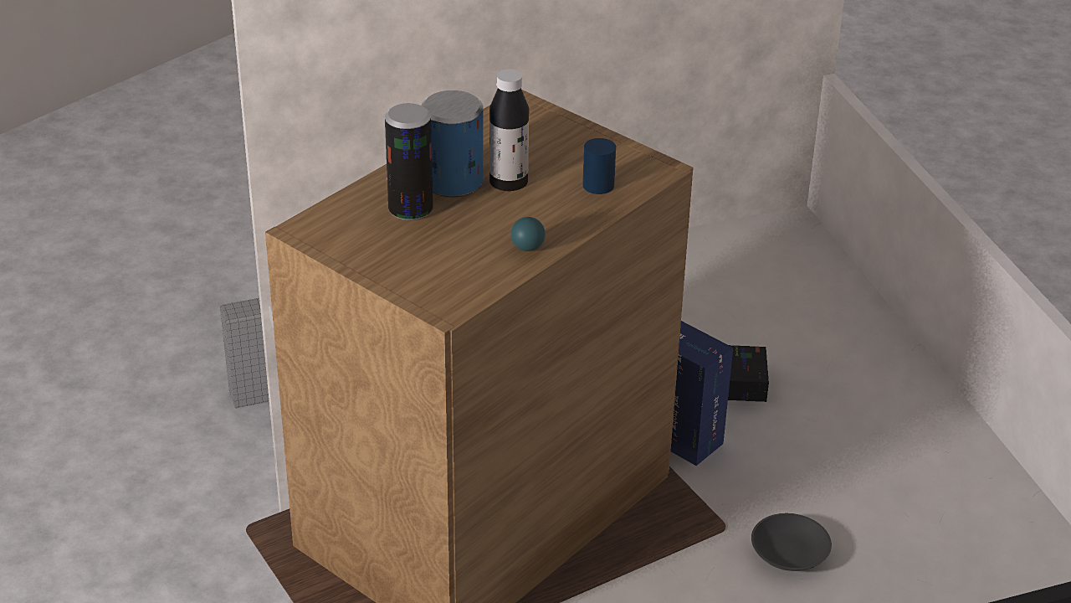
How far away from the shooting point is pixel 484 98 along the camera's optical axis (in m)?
2.771

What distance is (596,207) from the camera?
218.1cm

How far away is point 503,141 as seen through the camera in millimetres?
2165

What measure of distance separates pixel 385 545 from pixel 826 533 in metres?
0.602

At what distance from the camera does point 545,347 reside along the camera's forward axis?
7.054 feet

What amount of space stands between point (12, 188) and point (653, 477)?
8.478 ft

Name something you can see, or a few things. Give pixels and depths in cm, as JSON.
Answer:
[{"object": "can", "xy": [456, 142], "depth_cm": 214.3}, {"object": "cylinder", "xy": [599, 166], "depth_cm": 218.0}]

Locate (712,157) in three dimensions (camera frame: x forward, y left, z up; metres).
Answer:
(2.986, -0.291, 0.236)

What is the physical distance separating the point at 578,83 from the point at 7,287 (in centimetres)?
195.0

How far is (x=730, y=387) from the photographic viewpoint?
8.791 ft

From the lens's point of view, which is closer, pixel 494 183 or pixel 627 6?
pixel 494 183

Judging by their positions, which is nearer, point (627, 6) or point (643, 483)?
point (643, 483)

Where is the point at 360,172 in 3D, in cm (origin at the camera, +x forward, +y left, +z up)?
(277.4, 26.7, 19.7)

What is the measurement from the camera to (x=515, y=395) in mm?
2142

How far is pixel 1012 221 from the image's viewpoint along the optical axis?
452.1cm

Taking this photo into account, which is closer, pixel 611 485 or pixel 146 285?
pixel 611 485

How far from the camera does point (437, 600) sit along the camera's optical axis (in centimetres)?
224.7

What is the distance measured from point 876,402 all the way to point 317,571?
2.862ft
